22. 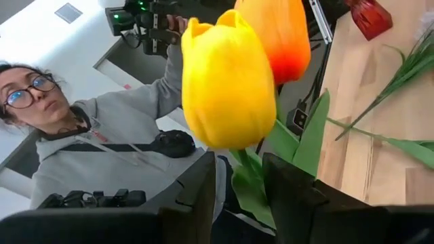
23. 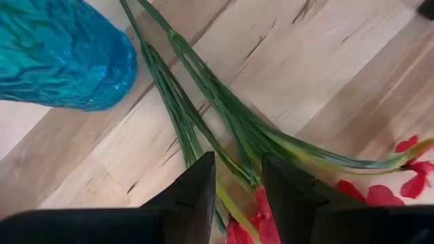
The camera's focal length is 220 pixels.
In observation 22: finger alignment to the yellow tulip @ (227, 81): Left: 0.8 centimetres; up: 4.1 centimetres.
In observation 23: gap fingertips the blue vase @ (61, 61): 9.4 centimetres.
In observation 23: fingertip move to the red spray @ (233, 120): Left: 0.3 centimetres; up: 0.6 centimetres; forward: 3.8 centimetres.
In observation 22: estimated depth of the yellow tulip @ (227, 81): 8.1 centimetres.
